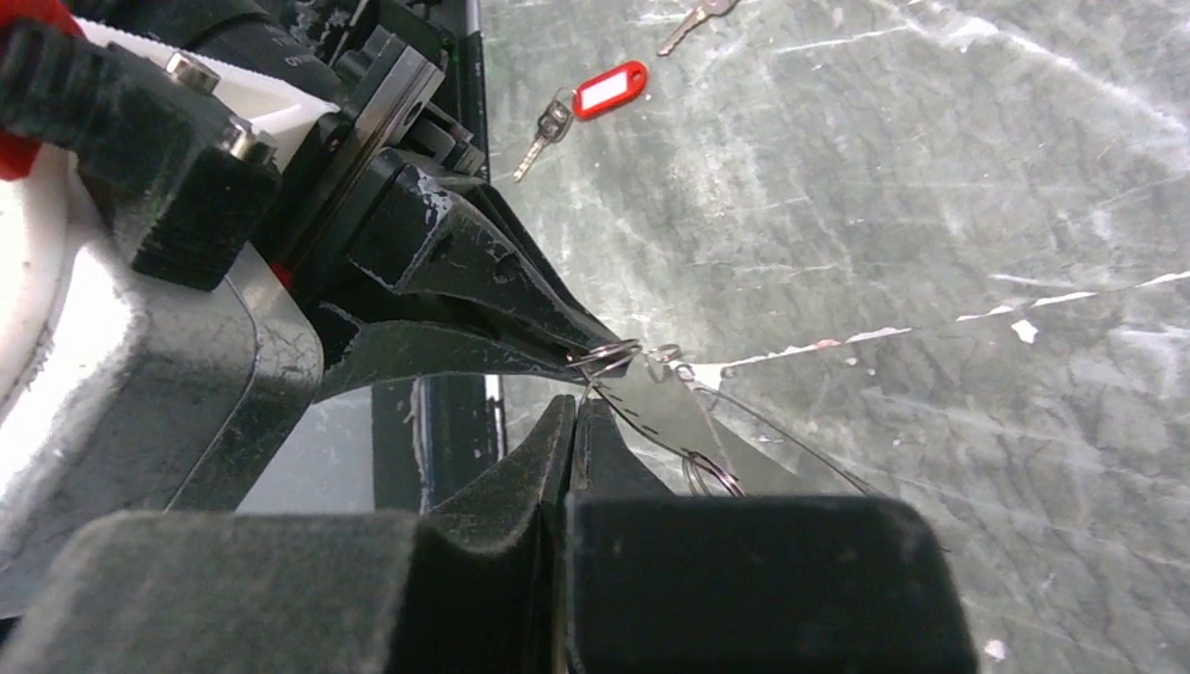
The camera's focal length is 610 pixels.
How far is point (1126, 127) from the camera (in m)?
0.208
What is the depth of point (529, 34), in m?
0.384
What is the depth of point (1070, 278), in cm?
21.1
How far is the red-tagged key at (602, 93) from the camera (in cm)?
35.7
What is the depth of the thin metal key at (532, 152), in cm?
36.3
